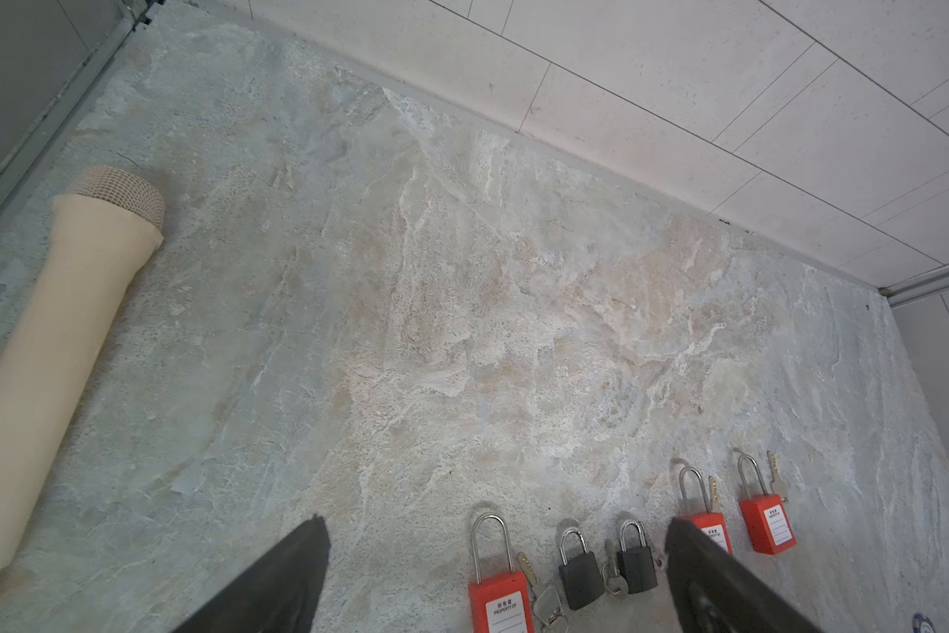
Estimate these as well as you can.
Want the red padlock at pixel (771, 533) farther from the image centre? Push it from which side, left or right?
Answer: Left.
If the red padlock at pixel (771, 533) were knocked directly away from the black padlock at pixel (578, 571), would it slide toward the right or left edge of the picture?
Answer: Right.
